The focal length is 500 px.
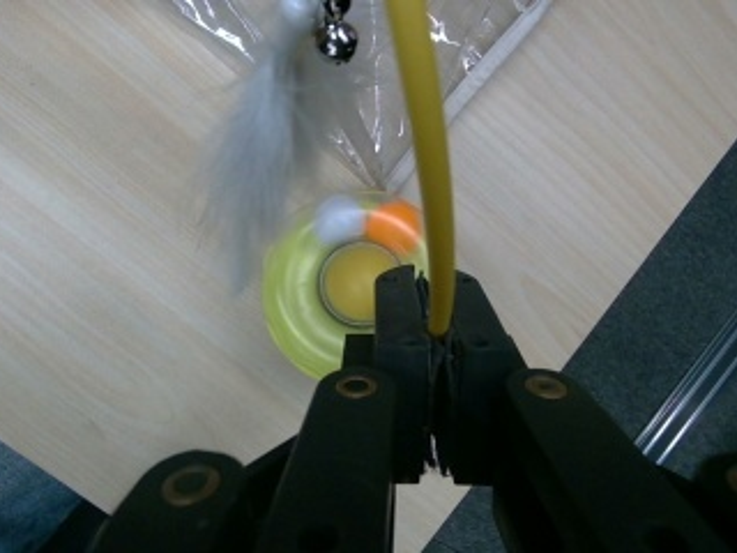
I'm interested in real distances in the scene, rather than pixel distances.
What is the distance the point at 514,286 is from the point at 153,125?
22.7cm

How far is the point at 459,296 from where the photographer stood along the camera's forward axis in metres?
0.101

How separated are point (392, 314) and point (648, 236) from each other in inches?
11.33

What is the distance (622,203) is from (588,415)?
0.291 m

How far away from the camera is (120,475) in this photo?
0.905 feet

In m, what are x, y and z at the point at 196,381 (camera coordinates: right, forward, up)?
(-0.095, 0.280, -0.058)

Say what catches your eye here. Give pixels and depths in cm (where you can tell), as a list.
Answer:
- grey feather (249, 148): 28.1 cm
- thin yellow wand (422, 139)
- small bell (337, 40): 26.6 cm

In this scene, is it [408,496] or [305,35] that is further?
[408,496]

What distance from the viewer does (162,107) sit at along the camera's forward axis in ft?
0.897

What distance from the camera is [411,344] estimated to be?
8.2cm

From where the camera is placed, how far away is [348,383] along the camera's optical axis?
0.076 metres

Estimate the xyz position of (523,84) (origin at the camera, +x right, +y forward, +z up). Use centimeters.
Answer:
(9.5, 30.3, 11.8)

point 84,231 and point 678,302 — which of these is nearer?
point 84,231

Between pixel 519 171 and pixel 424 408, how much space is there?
251 mm

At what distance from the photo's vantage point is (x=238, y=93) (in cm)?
27.9

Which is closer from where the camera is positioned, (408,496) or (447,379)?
(447,379)

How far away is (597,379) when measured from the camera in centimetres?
102.1

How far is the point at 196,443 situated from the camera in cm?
28.1
